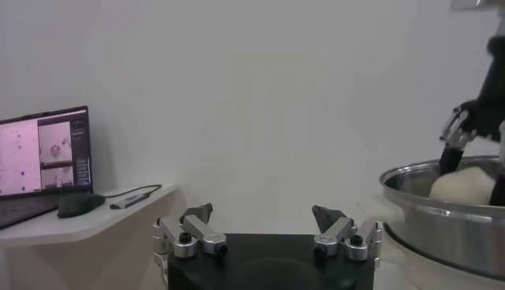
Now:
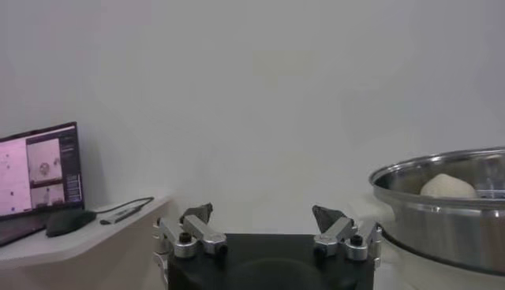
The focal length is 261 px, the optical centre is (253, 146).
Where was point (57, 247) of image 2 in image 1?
[69, 228]
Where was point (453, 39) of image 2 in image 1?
[471, 42]
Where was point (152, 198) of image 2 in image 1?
[160, 186]
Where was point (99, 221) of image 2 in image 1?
[109, 206]
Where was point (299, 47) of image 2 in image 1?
[313, 43]
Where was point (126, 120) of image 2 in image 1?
[137, 106]
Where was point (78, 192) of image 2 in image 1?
[87, 176]
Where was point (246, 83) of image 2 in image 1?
[258, 76]
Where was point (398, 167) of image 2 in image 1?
[408, 169]
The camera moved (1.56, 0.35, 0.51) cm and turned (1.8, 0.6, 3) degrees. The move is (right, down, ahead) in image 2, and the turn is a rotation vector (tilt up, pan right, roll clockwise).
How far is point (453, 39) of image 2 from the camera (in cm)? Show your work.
Match in image 1: (471, 42)
Lens distortion: small
Without the rotation = (471, 42) rotated by (-1.8, -0.6, -3) degrees = (458, 41)
Disparity in x = 458 - 453 = 5 px, too small to triangulate
Estimated depth ≈ 59.9 cm
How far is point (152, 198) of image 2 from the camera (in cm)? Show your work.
Match in image 1: (160, 186)
Lens distortion: small
Without the rotation = (160, 186) rotated by (-1.8, -0.6, -3) degrees = (159, 200)
Disparity in x = 159 - 152 = 7 px, too small to triangulate
Estimated depth ≈ 68.2 cm
